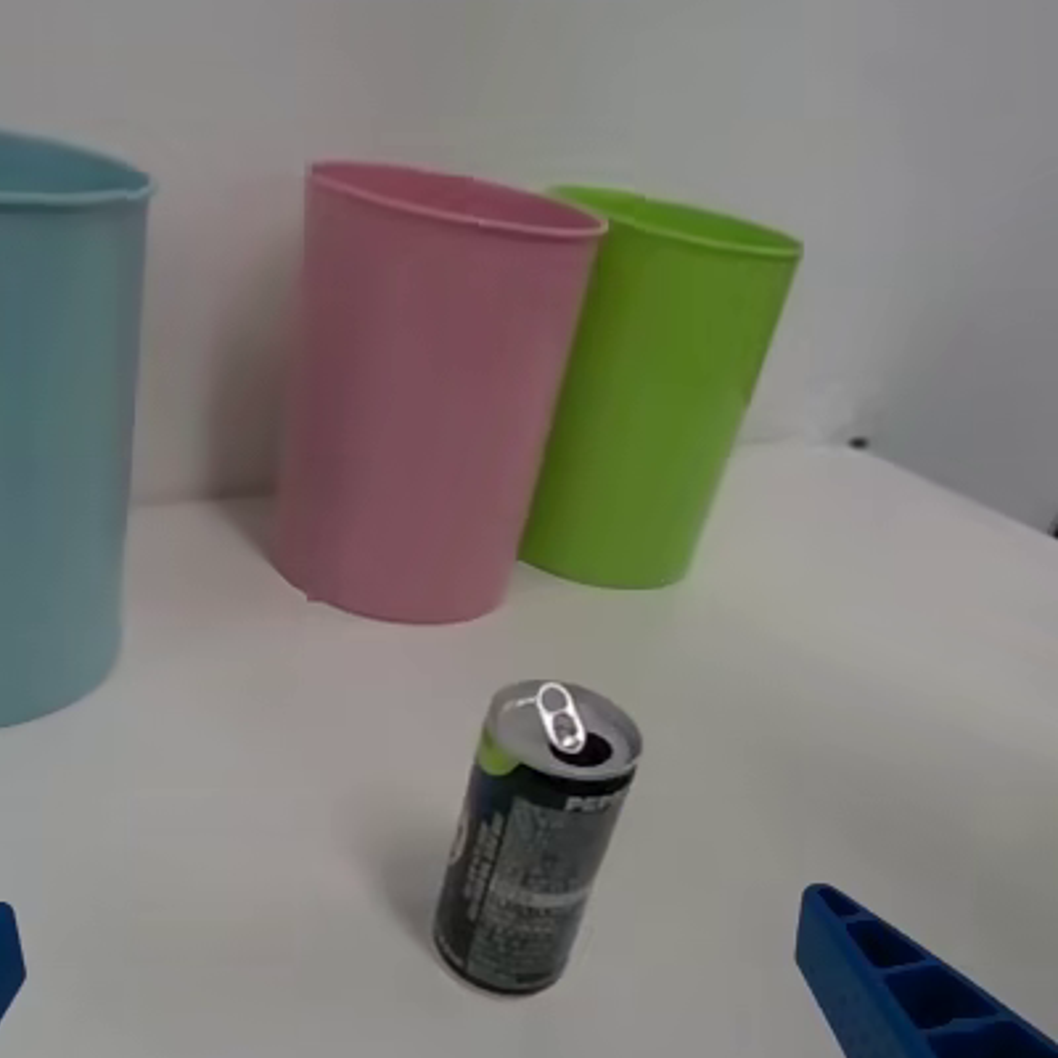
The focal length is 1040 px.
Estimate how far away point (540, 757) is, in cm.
33.0
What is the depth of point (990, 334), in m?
1.05
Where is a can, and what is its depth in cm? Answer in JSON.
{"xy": [548, 781], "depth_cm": 32.6}
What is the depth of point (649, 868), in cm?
44.5
